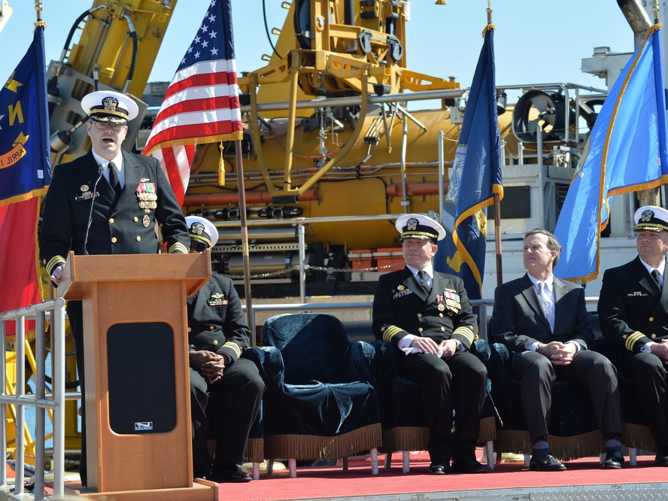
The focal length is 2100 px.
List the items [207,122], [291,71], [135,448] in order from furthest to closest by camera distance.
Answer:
1. [291,71]
2. [207,122]
3. [135,448]

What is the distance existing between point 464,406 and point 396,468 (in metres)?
0.96

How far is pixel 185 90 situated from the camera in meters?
14.2

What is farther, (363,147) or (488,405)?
(363,147)

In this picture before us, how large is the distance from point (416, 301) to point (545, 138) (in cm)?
1182

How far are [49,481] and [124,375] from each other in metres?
3.01

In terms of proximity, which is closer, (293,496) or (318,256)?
(293,496)

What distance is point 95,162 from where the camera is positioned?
9829 millimetres

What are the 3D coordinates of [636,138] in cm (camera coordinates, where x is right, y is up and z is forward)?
(216, 80, 1503)

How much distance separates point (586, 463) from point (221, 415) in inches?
90.5

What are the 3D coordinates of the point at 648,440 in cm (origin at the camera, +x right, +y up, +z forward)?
(172, -104, 1153)

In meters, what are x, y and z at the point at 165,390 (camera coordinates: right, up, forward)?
(-0.64, -0.53, 7.96)

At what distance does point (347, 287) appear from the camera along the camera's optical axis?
25.1 metres

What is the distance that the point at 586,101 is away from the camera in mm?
24420

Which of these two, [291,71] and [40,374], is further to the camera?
[291,71]

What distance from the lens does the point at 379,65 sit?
2497 centimetres

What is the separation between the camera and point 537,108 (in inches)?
923

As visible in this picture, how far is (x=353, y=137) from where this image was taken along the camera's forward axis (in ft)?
79.8

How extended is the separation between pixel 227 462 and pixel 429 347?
1.44 meters

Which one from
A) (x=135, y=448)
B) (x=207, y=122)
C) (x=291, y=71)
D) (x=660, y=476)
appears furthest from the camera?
(x=291, y=71)

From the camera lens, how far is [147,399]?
26.0 feet

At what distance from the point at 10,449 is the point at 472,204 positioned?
5050mm

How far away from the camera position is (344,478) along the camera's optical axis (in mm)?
10742
